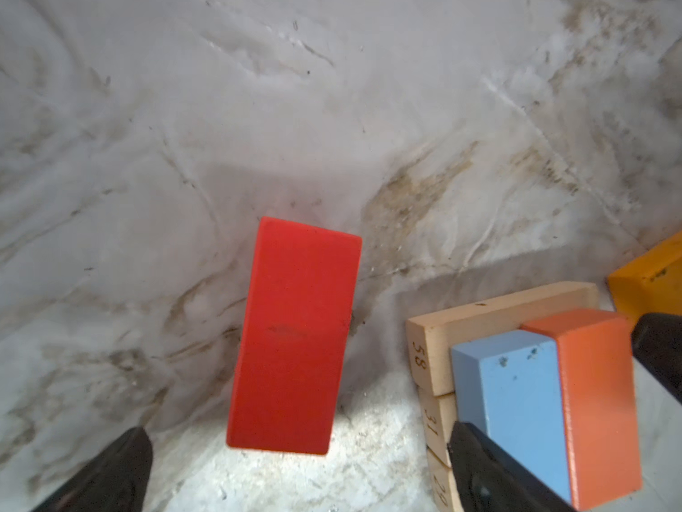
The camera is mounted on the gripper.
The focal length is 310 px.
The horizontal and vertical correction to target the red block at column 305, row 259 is 0.1 in to the right and 2.0 in up.
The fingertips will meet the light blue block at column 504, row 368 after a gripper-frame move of 2.5 in to the right, 0.7 in up and 0.4 in forward.
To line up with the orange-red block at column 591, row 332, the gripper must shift right.
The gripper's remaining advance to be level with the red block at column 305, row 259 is 0.8 in.
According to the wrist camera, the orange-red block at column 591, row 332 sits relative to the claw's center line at 1.0 in up.
